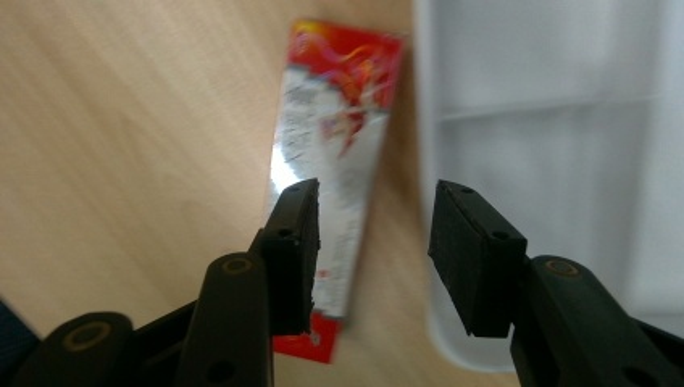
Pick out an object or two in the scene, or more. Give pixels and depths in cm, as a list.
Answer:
- packet [339,153]: 13.3 cm

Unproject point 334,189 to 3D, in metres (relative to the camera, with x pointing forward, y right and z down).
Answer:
(0.137, -0.003, -0.001)

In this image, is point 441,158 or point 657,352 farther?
point 441,158

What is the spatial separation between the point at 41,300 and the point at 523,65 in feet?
0.877

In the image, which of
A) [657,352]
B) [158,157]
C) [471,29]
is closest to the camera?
[657,352]

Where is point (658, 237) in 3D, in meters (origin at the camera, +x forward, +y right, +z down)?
(0.159, 0.145, 0.021)

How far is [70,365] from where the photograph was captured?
5.0 cm

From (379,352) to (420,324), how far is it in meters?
0.027

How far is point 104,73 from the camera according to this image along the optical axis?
15.4 cm

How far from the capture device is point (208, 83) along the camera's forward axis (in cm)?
15.2

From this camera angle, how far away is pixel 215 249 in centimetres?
17.4

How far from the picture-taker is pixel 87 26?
0.149 meters

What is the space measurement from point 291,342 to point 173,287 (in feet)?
0.233

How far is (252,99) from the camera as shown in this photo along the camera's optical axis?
0.502ft

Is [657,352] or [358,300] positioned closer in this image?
[657,352]

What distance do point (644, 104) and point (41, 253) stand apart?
0.963ft

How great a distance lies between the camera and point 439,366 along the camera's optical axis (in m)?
0.187

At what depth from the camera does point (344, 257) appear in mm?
145
